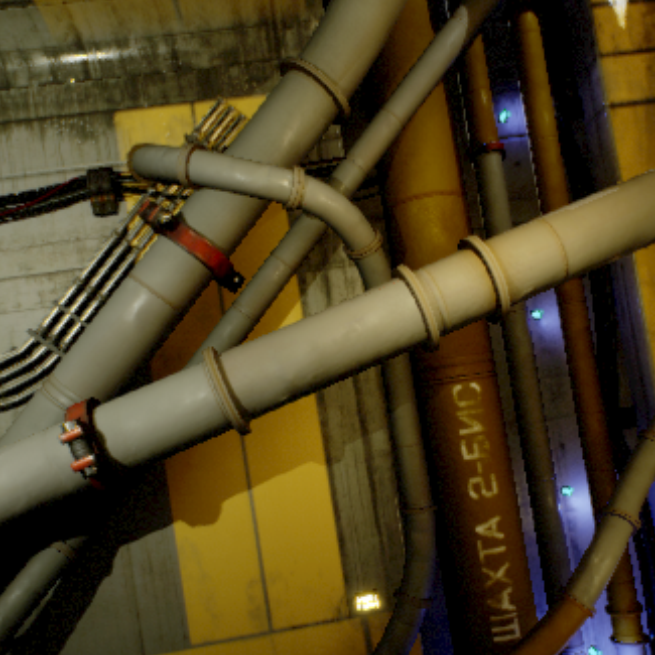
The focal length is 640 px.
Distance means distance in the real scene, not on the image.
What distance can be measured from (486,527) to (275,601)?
1.85 m

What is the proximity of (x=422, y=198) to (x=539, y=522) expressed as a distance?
2964mm

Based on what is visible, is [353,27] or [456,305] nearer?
[456,305]

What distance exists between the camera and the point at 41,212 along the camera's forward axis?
5540mm

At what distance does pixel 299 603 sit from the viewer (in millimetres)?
5183

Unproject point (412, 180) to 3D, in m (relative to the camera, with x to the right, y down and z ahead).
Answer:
(0.72, -1.20, 5.46)

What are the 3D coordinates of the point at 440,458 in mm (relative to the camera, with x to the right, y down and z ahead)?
(948, 1105, 5232)

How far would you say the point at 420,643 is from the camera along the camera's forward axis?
16.9 ft

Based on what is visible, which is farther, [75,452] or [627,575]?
[627,575]

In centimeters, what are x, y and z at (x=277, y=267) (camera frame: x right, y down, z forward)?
(-38, -45, 517)

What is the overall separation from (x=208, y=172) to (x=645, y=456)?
406cm

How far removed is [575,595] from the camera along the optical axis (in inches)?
182

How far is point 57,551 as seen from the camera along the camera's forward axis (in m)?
4.67

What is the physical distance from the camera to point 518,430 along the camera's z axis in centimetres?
559

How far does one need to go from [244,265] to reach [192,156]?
108 cm

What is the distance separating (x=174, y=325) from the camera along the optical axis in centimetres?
495

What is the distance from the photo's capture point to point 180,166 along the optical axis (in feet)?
15.7

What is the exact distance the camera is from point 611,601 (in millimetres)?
5356

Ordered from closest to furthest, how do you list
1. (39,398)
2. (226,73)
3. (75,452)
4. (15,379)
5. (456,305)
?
1. (75,452)
2. (456,305)
3. (39,398)
4. (15,379)
5. (226,73)

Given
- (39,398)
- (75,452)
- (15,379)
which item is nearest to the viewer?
(75,452)

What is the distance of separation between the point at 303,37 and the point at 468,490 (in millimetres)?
4103

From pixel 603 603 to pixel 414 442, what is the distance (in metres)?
2.54

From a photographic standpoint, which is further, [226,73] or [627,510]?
[226,73]
